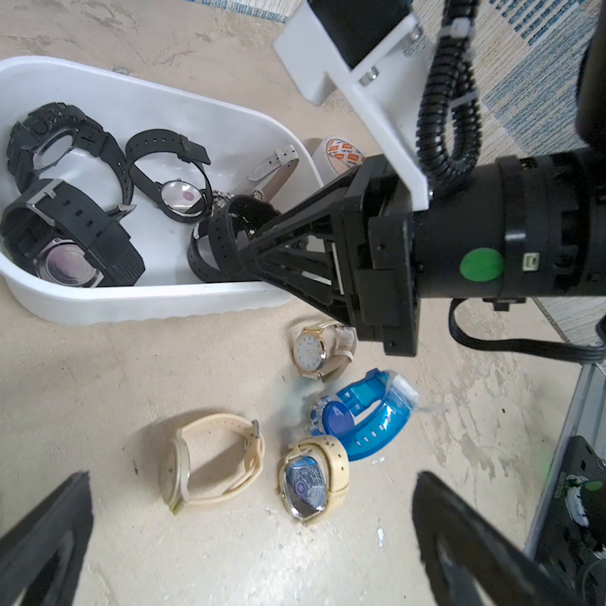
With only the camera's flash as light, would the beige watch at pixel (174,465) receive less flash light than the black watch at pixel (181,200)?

No

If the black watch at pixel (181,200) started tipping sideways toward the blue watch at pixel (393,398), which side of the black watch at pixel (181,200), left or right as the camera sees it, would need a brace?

Right

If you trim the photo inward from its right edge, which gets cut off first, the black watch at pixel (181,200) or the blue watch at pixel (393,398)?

The blue watch

